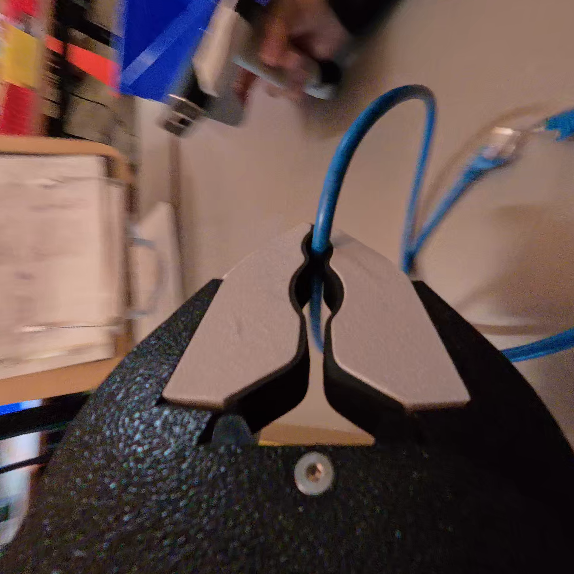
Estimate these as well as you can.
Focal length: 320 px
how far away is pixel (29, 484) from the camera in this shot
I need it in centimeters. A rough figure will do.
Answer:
139cm
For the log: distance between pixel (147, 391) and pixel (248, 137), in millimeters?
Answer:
401mm
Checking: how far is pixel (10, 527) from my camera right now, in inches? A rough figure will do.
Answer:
58in
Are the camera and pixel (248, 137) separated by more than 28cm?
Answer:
Yep
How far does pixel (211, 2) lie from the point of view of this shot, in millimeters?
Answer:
289mm
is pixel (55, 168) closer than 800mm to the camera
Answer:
Yep
